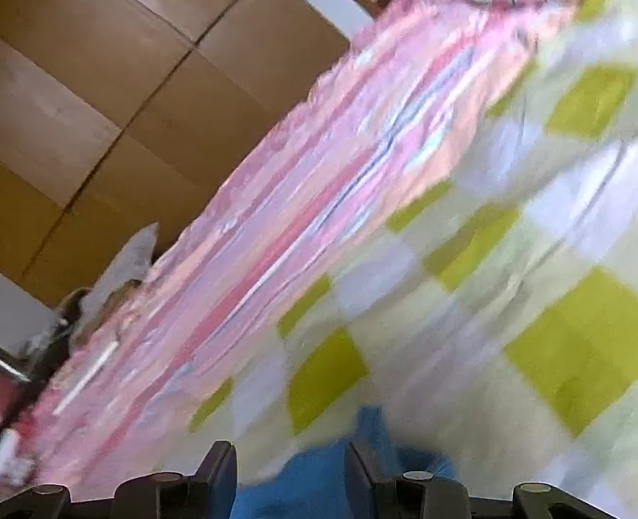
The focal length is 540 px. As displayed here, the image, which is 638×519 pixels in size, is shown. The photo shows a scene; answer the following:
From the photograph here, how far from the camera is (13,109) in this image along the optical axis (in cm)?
184.5

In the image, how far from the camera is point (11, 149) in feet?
6.22

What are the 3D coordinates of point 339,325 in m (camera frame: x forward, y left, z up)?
(0.329, -0.013, -0.040)

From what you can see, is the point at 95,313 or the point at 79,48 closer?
the point at 95,313

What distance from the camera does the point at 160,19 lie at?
6.055 feet

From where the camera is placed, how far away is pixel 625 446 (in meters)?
0.14

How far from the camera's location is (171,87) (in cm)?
194.2

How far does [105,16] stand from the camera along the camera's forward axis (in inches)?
70.79

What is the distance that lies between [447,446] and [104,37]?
2061 millimetres

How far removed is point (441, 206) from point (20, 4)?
6.811 ft

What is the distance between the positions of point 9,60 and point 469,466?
2.21 meters

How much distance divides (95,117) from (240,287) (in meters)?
1.68

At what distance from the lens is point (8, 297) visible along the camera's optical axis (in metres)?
2.01

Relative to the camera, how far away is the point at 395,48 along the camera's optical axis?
2.317 feet

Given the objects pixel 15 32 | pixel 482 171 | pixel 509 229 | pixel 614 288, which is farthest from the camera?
pixel 15 32

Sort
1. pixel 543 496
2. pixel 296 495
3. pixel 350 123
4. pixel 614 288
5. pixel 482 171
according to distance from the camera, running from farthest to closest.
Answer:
1. pixel 350 123
2. pixel 482 171
3. pixel 296 495
4. pixel 614 288
5. pixel 543 496

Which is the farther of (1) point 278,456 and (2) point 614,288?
(1) point 278,456

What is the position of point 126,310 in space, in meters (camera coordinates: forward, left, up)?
(1.092, 0.408, -0.104)

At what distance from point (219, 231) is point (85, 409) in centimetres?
38.7

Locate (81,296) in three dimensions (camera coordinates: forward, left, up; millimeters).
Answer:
(1663, 784, -109)

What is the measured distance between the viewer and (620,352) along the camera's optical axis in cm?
16.5

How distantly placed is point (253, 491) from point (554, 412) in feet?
0.52
